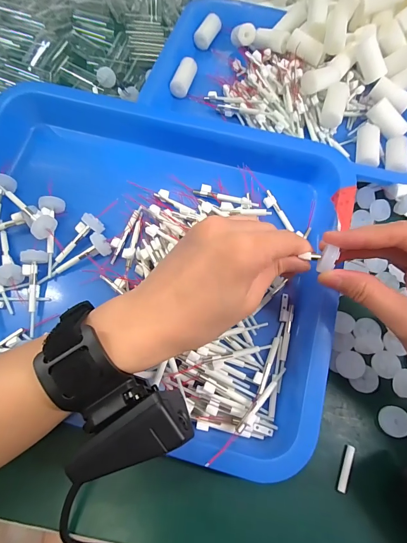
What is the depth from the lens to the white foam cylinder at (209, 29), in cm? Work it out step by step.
Edges: (218, 15), (196, 47)
Actual size across the view ≈ 4.6 cm
Size in the image = √((218 − 196)² + (47 − 15)²) = 39 px
Focal length ≈ 310 px
Depth = focal length × actual size ÷ size in the image = 310 × 4.6 ÷ 39 = 36.6 cm
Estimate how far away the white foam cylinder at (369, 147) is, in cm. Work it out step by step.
Edges: (369, 123), (367, 165)
Actual size across the view ≈ 4.2 cm
Size in the image = √((369 − 367)² + (165 − 123)²) = 42 px
Depth = focal length × actual size ÷ size in the image = 310 × 4.2 ÷ 42 = 31.0 cm
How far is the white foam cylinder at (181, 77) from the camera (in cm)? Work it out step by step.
Edges: (192, 57), (174, 97)
Actual size across the view ≈ 4.6 cm
Size in the image = √((192 − 174)² + (97 − 57)²) = 44 px
Depth = focal length × actual size ÷ size in the image = 310 × 4.6 ÷ 44 = 32.4 cm
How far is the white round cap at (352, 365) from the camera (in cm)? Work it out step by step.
Edges: (335, 365), (365, 365)
Actual size across the view ≈ 2.4 cm
Size in the image = 365 − 335 = 30 px
Depth = focal length × actual size ÷ size in the image = 310 × 2.4 ÷ 30 = 24.8 cm
